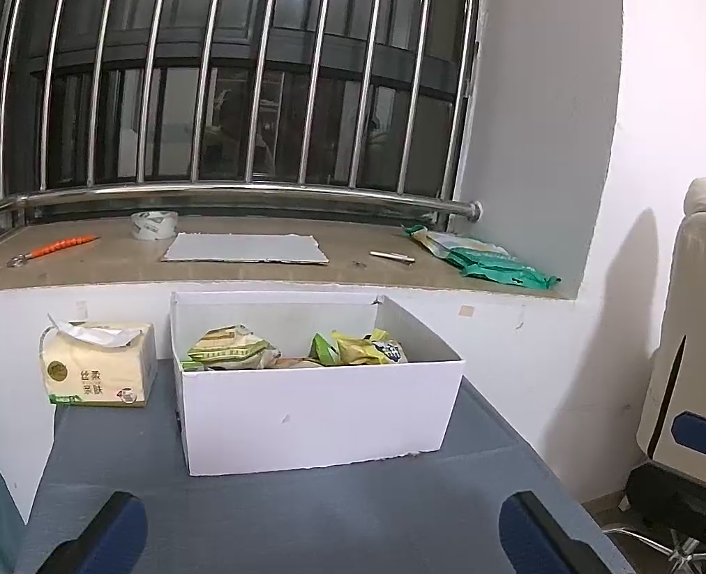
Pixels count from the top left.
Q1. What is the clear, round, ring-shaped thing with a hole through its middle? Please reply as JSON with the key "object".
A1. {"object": "roll of tape"}

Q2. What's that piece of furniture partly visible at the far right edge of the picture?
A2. An office chair

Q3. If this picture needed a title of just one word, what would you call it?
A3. Snackbox

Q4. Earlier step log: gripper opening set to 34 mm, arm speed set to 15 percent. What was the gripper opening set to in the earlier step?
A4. The gripper opening was set to 34 mm.

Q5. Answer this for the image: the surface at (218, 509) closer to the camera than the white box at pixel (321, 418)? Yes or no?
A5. yes

